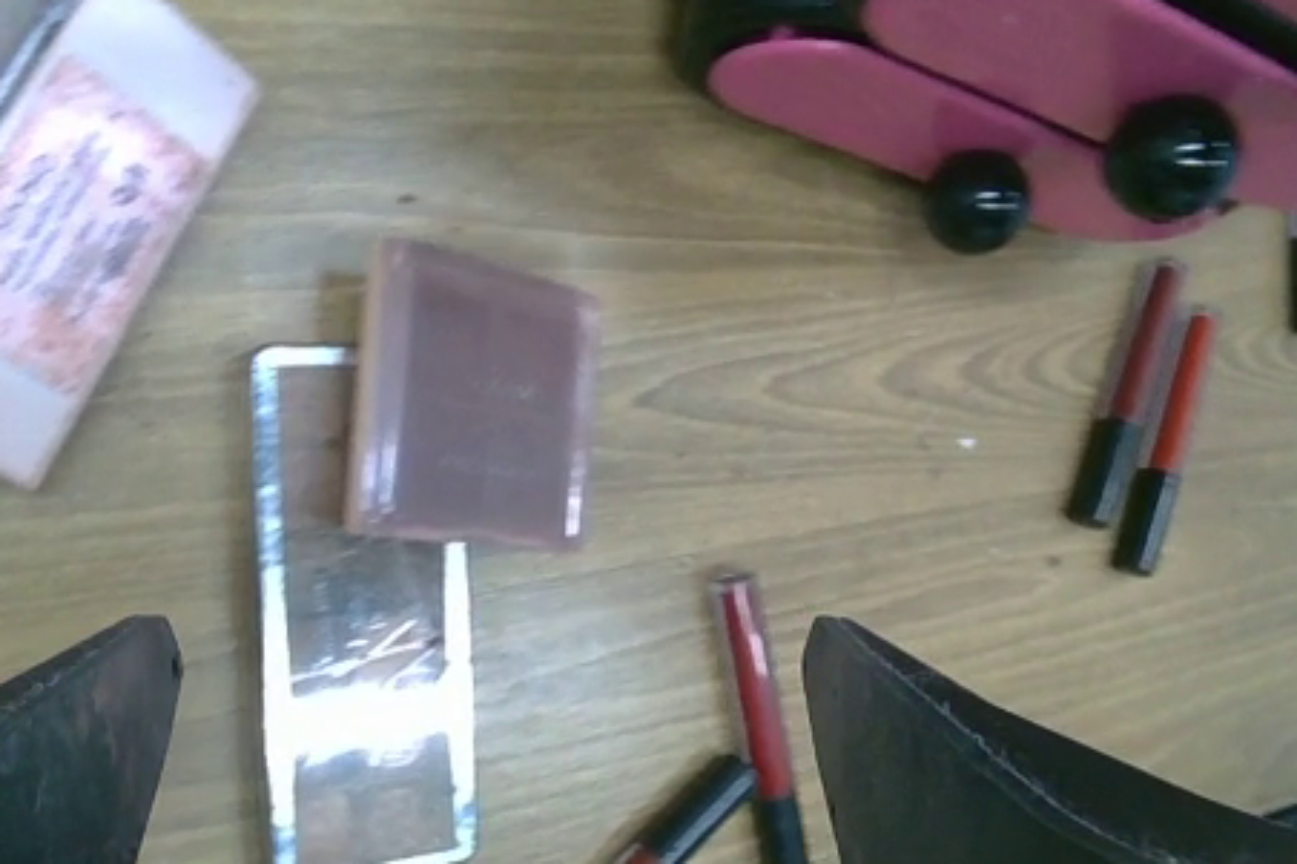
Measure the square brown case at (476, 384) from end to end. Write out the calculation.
True size ~ 6.6 cm
Edge pixels: (461, 540), (488, 263)
Size in pixels = sqrt((488 - 461)**2 + (540 - 263)**2) = 278 px
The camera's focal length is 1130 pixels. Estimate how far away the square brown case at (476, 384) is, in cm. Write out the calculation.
Distance from the camera = focal length * true size / size in pixels = 1130 * 6.6 / 278 = 26.8 cm
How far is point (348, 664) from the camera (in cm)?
26.9
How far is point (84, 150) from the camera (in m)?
0.228
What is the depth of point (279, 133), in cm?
26.7
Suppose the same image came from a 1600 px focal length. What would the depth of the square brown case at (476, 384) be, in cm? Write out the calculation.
Distance from the camera = focal length * true size / size in pixels = 1600 * 6.6 / 278 = 38.0 cm
